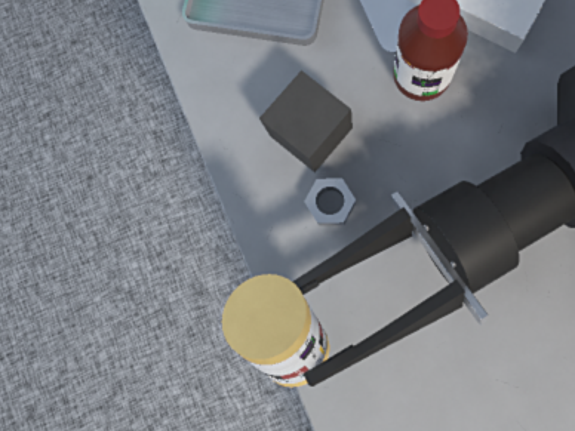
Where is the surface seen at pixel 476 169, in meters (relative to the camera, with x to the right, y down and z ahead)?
(0.170, -0.041, 0.462)

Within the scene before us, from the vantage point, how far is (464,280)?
14.27 inches

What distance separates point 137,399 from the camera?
131.8cm

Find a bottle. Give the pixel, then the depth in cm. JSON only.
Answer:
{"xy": [274, 329], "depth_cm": 32.4}

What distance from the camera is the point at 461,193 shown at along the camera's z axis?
1.205 feet

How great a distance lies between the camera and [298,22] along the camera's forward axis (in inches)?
19.72

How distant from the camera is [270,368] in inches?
13.27

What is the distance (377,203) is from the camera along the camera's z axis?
0.471m

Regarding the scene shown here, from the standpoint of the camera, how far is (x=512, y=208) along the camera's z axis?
35.9 centimetres

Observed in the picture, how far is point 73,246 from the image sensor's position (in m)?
1.391

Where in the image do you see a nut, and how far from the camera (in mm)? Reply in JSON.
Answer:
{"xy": [325, 187], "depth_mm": 459}

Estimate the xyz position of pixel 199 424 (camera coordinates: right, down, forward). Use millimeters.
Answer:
(-198, 481, 1289)
